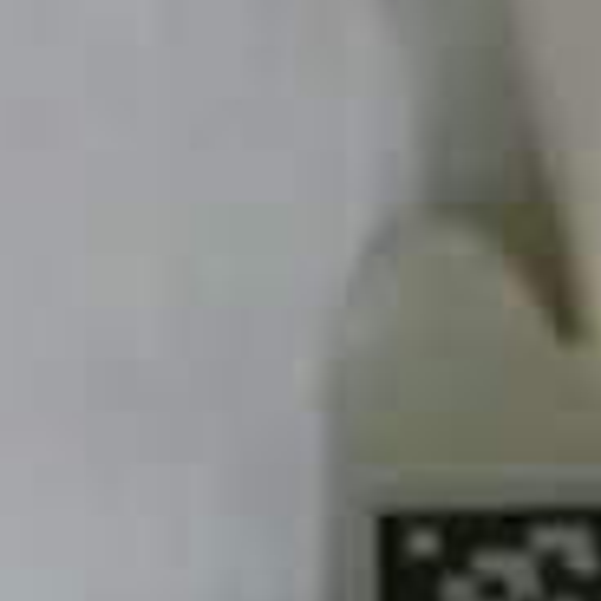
> How far off is the spot at (x=323, y=362) from whoever took this picture? A rough figure will do.
14 centimetres.
> Depth reading at the spot at (x=401, y=107)? A rough figure will do.
13 centimetres.
> At what distance from the camera does the spot at (x=42, y=277) appear? A rough figure will do.
14 centimetres.
> How far back from the lens is the spot at (x=519, y=460)? A rough figure will do.
10 centimetres.
